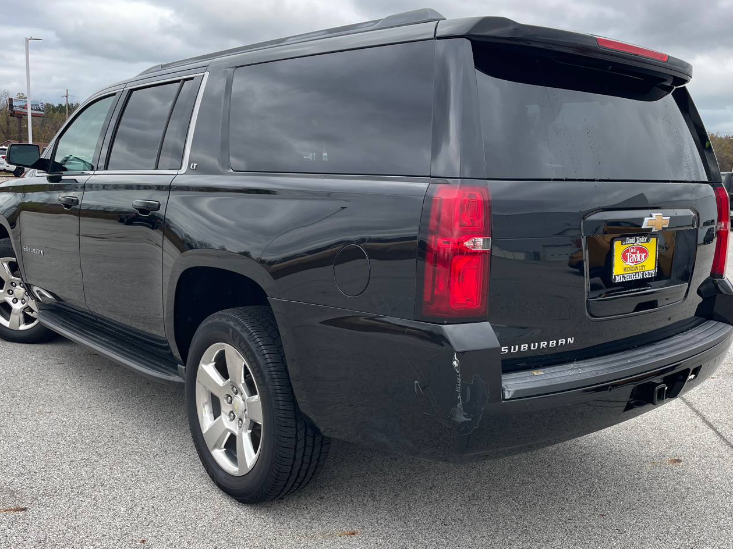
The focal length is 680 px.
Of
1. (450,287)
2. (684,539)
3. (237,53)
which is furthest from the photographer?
(237,53)

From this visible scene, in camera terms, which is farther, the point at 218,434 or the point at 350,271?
the point at 218,434

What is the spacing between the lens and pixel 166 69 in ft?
12.5

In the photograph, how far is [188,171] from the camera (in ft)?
10.5

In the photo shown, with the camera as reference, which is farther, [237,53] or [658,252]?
[237,53]

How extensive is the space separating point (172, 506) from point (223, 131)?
165 centimetres

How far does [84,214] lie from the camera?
3905mm

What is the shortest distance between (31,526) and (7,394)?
174cm

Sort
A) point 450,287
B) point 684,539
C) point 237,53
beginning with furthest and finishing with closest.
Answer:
point 237,53
point 684,539
point 450,287

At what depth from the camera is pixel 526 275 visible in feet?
7.20

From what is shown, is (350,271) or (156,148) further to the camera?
(156,148)

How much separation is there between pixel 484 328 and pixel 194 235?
1.45 meters

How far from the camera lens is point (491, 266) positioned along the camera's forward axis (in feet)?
6.97

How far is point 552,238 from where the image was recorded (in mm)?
2244

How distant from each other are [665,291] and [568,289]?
65 cm

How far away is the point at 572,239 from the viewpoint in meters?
2.29

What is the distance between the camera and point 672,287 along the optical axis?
2736 mm

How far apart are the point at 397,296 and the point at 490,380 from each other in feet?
1.28

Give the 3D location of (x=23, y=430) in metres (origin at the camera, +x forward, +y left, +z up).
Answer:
(3.62, 1.79, -0.82)

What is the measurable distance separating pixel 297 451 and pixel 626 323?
135 centimetres

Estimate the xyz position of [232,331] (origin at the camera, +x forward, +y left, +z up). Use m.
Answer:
(2.76, 0.54, -0.23)

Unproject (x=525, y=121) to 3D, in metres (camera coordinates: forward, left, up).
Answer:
(2.31, -0.54, 0.52)

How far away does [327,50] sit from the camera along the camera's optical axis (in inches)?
108
